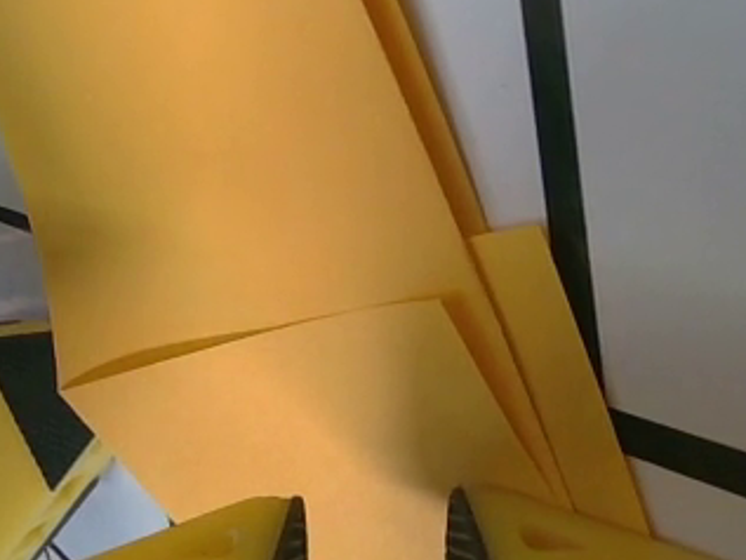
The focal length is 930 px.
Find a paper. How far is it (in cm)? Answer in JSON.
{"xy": [516, 260], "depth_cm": 7.9}
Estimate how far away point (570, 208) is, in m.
0.07
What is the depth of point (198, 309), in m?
0.12
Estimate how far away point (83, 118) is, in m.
0.13
